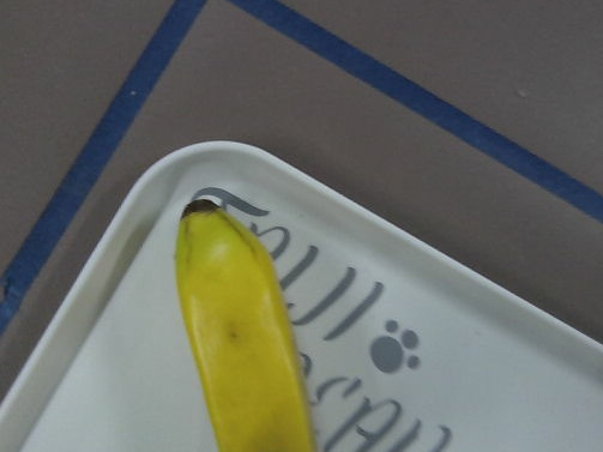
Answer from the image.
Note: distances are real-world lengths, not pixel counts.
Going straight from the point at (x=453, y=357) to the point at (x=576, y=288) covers 65mm.
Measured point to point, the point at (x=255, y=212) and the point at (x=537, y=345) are 129mm apart.
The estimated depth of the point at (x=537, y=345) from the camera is 232mm.
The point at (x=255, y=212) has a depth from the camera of 213mm.
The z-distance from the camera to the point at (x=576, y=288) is 242mm.
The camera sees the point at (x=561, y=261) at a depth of 241mm.
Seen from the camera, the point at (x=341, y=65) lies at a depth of 224mm.
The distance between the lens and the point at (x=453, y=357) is 228mm.
